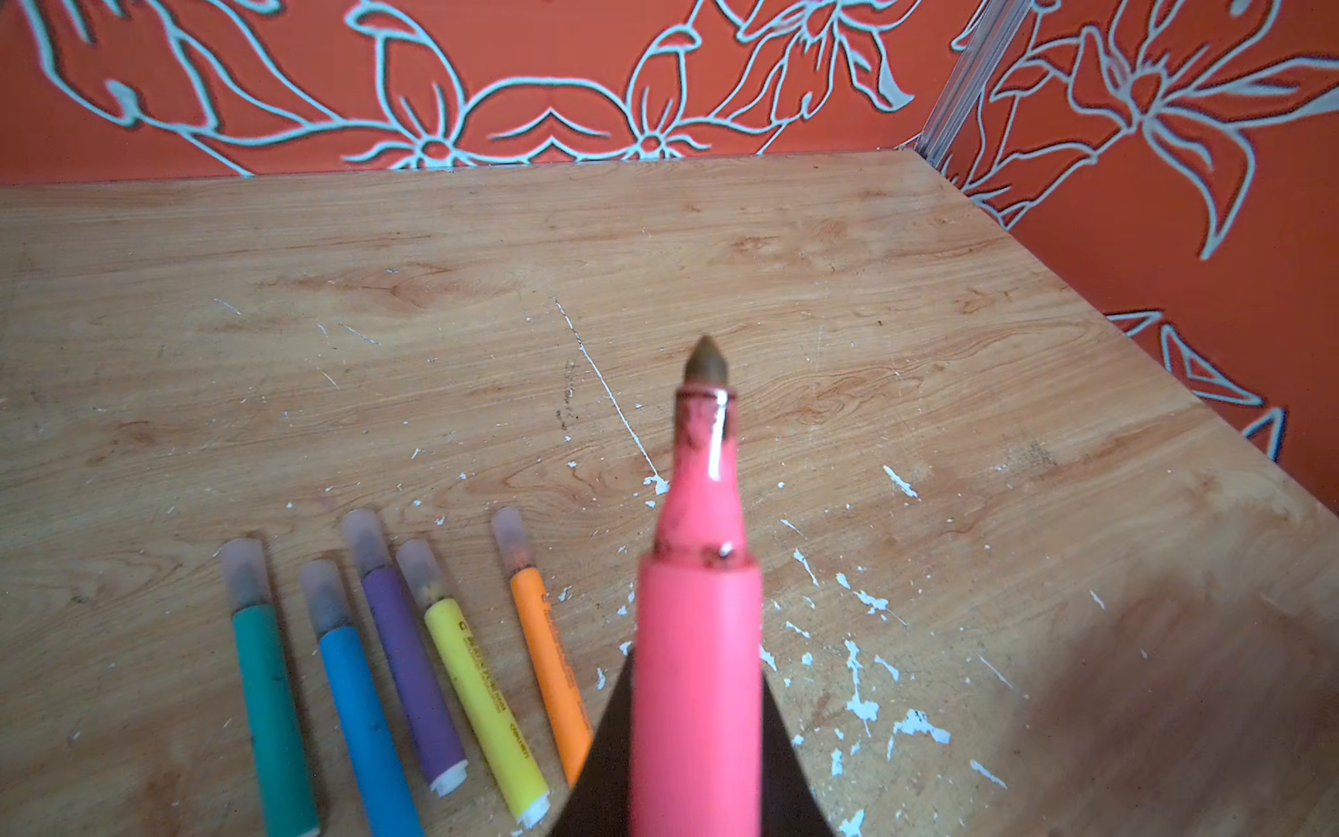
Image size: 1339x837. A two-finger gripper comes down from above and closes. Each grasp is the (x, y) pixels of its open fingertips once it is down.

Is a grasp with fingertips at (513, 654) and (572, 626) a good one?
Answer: Yes

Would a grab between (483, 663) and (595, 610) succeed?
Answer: No

